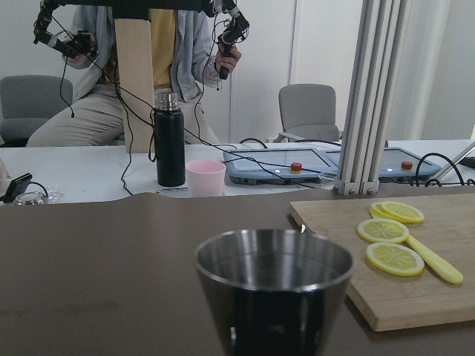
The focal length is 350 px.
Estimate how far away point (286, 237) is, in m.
0.23
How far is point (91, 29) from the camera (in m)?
1.44
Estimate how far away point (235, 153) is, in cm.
104.0
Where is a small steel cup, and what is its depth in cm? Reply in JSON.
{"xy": [272, 297], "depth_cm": 16.6}
